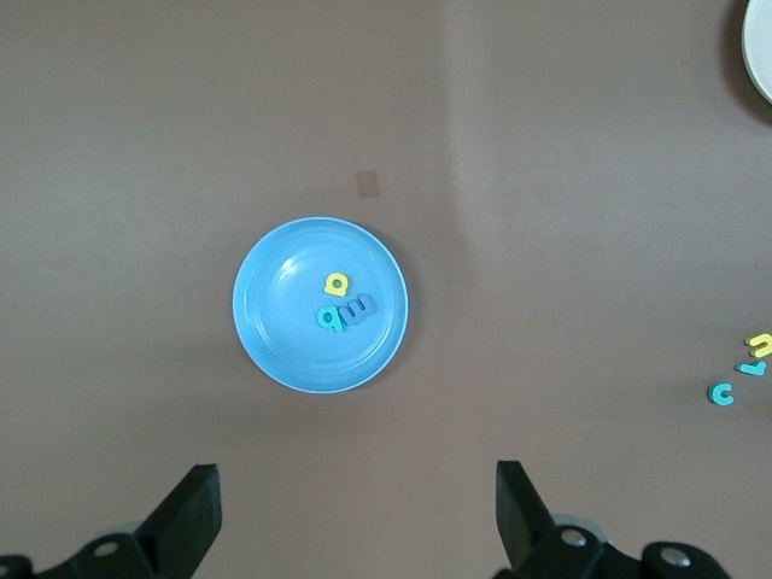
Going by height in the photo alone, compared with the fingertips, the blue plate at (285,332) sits higher.
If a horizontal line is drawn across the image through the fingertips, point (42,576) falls below it.
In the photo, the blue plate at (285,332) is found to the left of the gripper.
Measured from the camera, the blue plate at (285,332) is 0.546 m away.
